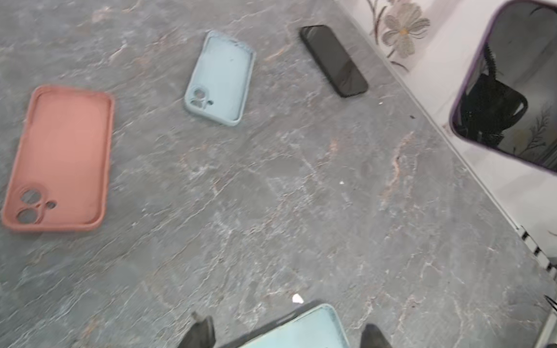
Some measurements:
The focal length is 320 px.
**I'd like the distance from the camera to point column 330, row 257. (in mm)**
390 mm

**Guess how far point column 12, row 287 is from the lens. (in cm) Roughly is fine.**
27 cm

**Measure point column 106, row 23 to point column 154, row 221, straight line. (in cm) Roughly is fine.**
27 cm

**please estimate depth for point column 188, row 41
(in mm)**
462 mm

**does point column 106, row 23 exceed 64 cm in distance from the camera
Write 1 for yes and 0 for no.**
0

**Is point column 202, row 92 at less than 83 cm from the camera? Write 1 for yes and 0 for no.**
1

